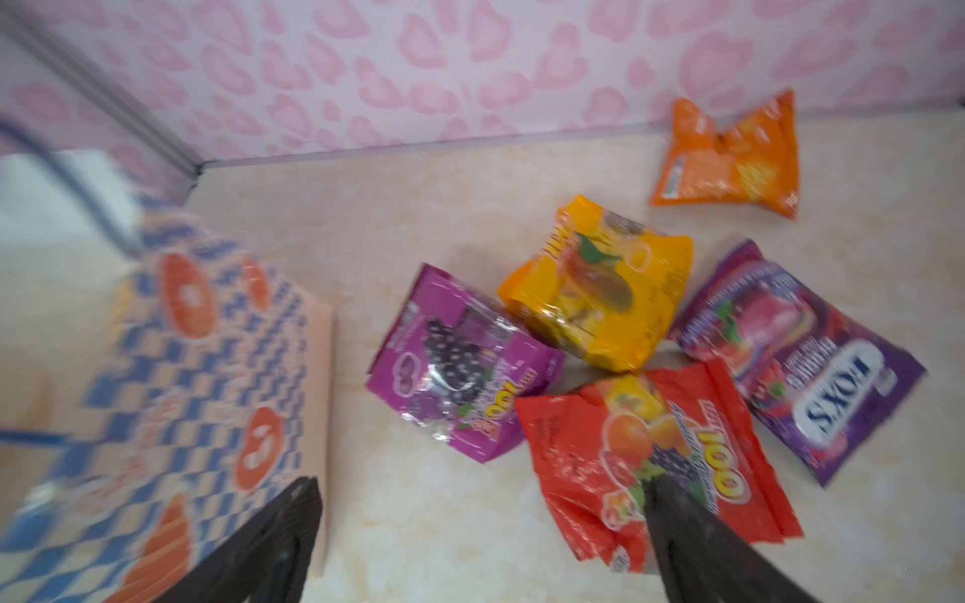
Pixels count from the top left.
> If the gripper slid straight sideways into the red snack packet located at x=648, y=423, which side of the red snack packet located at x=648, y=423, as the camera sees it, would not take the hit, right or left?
Right.
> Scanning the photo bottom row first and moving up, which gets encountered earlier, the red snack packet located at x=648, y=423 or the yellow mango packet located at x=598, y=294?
The red snack packet.
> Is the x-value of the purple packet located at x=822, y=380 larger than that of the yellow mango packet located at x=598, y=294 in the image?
Yes.
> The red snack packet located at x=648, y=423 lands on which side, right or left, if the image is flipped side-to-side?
Left.
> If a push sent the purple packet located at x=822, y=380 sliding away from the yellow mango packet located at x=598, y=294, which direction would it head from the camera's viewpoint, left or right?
Right.
